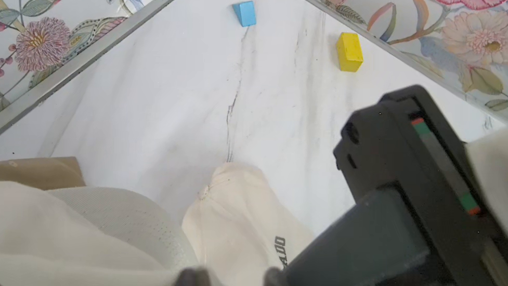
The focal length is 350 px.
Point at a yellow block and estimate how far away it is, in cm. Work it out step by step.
Pixel: (349, 49)
Edge pixels: (346, 32), (352, 71)
Size in the image = sqrt((352 - 346)**2 + (71 - 32)**2) = 39 px
Real size ~ 6.6 cm
Distance from the camera = focal length * real size / size in the image = 350 * 6.6 / 39 = 59.2 cm
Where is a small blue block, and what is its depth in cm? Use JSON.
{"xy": [245, 8], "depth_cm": 63.6}
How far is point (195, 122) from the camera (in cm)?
52.7
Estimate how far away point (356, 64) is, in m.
0.608
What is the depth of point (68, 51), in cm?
57.6
